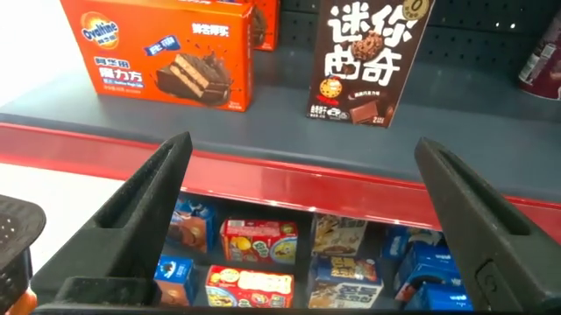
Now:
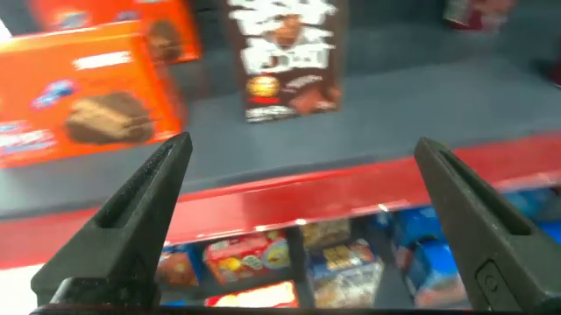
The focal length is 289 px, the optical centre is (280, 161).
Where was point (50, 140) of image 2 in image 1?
[141, 82]
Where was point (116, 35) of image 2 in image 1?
[227, 12]
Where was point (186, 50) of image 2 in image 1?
[267, 40]
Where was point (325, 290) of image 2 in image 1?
[321, 294]
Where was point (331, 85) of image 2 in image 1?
[391, 105]
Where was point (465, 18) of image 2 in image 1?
[536, 82]
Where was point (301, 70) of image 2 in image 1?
[364, 82]
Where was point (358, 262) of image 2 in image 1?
[361, 277]
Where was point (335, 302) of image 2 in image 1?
[327, 307]
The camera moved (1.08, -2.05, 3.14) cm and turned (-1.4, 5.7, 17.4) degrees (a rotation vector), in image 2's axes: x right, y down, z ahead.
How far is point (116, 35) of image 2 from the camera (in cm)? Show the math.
Match in image 1: (227, 12)
Lens distortion: small
With the camera's turn undone = (227, 12) rotated by (1.4, -5.7, -17.4) degrees = (151, 26)
Parallax in x = 151 − 116 = 35 px
Pixels from centre = 151 − 280 = -129 px
Depth = (focal length × move right − pixels from centre × move ahead) / parallax = (289 × 1.08 − (-129) × 3.14) / 35 = (312.12 − (-405.06)) / 35 = 717.18 / 35 = 20.5 cm
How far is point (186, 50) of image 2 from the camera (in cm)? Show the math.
Match in image 1: (267, 40)
Lens distortion: small
With the camera's turn undone = (267, 40) rotated by (1.4, -5.7, -17.4) degrees = (200, 44)
Parallax in x = 200 − 186 = 14 px
Pixels from centre = 200 − 280 = -80 px
Depth = (focal length × move right − pixels from centre × move ahead) / parallax = (289 × 1.08 − (-80) × 3.14) / 14 = (312.12 − (-251.2)) / 14 = 563.32 / 14 = 40.2 cm
